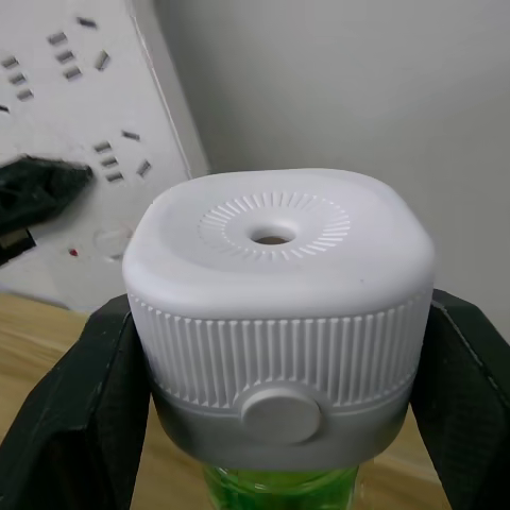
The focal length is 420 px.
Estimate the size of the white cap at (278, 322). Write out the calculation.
Real size ≈ 6.6 cm
Edges: (278, 170), (278, 470)
Size in the image = 470 − 170 = 300 px
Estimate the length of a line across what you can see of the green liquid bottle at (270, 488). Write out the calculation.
Real size ≈ 3.2 cm
Edges: (208, 488), (353, 489)
Size in the image = √((353 − 208)² + (489 − 488)²) = 145 px
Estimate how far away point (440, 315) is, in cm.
7.6
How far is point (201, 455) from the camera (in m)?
0.077
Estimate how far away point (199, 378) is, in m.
0.068
